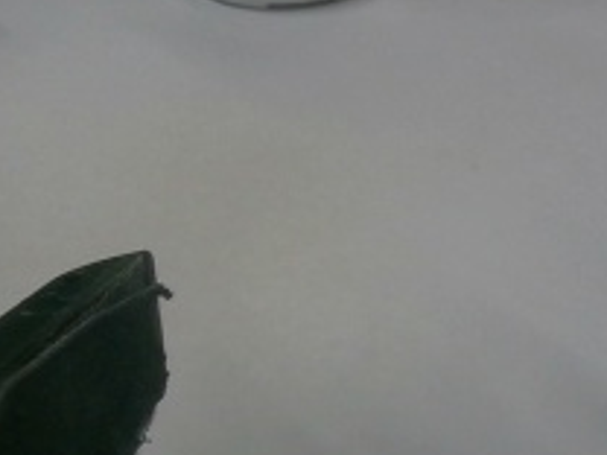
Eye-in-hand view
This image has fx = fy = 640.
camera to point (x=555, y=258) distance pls approx. 198 millimeters
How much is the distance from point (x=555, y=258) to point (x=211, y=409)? approx. 116 millimeters
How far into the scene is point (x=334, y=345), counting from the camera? approx. 180 millimeters
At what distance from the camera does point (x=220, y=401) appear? approx. 169 millimeters
